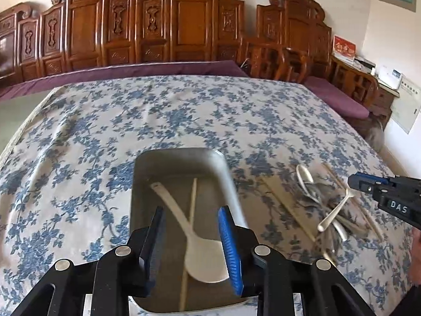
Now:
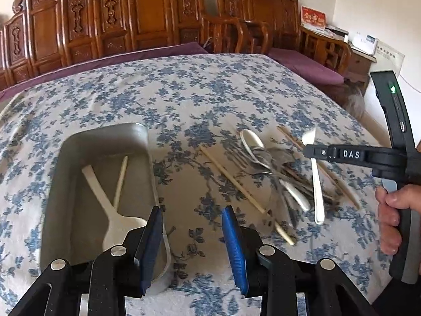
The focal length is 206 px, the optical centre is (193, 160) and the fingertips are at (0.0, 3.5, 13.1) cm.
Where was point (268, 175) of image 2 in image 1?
[317, 207]
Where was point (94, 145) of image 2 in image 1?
[166, 164]
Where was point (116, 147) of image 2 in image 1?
[187, 169]
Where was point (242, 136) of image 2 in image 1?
[297, 171]
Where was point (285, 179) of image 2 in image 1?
[330, 212]
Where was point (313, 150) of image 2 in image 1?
[359, 183]
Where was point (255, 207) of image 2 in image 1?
[308, 235]
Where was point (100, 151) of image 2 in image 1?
[170, 170]
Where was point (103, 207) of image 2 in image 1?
[183, 228]
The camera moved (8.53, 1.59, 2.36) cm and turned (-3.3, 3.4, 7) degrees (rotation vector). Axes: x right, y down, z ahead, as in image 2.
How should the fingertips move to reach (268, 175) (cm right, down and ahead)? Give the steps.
Match in image 1: (317, 207)
Lens distortion: too large to triangulate
Estimated depth ≈ 28.0 cm
Right of the camera ≈ 10.7 cm
Down from the camera ≈ 2.0 cm
From the fingertips = (right, down, depth) - fingertips = (10.7, 2.0, 28.0) - (0.0, 3.5, 13.1) = (10.7, -1.5, 14.9) cm
Would closing now pinch that exact spot? no
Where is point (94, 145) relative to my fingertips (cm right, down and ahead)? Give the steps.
Match in image 1: (166, 164)
Lens distortion: too large to triangulate
Estimated depth ≈ 27.4 cm
Right of the camera ≈ -14.4 cm
Down from the camera ≈ -2.2 cm
From the fingertips = (right, down, depth) - fingertips = (-14.4, -2.2, 27.4) - (0.0, 3.5, 13.1) = (-14.4, -5.7, 14.3) cm
Would closing now pinch that exact spot? no
